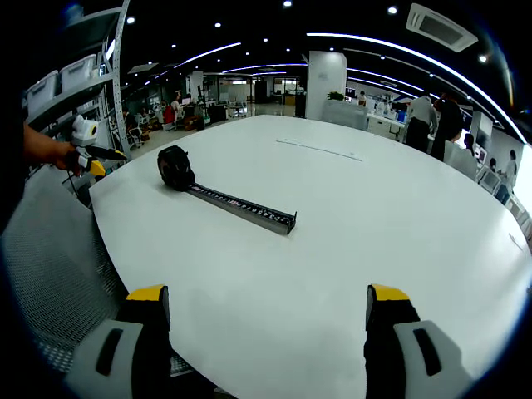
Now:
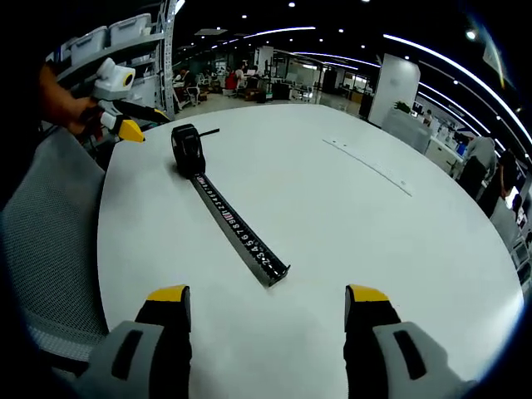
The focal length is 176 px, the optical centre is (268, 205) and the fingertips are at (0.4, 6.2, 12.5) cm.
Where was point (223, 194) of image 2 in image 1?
[221, 191]
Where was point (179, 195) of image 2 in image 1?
[181, 205]
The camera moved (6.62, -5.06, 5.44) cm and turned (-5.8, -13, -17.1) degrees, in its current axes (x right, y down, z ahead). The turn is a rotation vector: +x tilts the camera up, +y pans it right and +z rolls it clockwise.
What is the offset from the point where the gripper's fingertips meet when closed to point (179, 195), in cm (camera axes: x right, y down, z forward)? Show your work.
In image 1: (181, 205)
Lens distortion: small
Without the rotation = (181, 205) rotated by (5.8, 13, 17.1) degrees = (231, 170)
Parallax in x = 231 - 179 = 52 px
Pixels from centre = 231 - 268 = -37 px
Depth = (focal length * move right - pixels from centre * move ahead) / parallax = (176 * 6.62 - (-37) * 5.44) / 52 = (1165.12 - (-201.28)) / 52 = 1366.4 / 52 = 26.3 cm
Right of the camera ~ -14.6 cm
Down from the camera ~ -1.6 cm
From the fingertips = (right, down, depth) - fingertips = (-14.6, -1.6, 26.3) - (0.4, 6.2, 12.5) = (-15.0, -7.8, 13.8) cm
Would closing now pinch that exact spot? no
